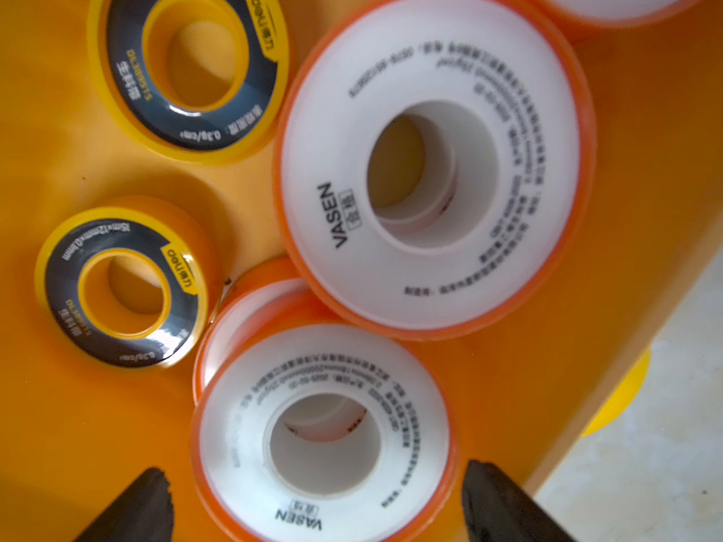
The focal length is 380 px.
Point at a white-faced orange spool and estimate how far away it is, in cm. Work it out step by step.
Location: (322, 504)
Edge pixels: (224, 368), (423, 528)
Span in the image = sqrt((423 - 224)^2 + (528 - 368)^2) = 255 px
Real span ≈ 7.2 cm
Distance from the camera = focal length * real span / span in the image = 380 * 7.2 / 255 = 10.7 cm
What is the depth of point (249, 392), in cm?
9.9
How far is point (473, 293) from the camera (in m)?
0.091
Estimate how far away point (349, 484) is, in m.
0.108
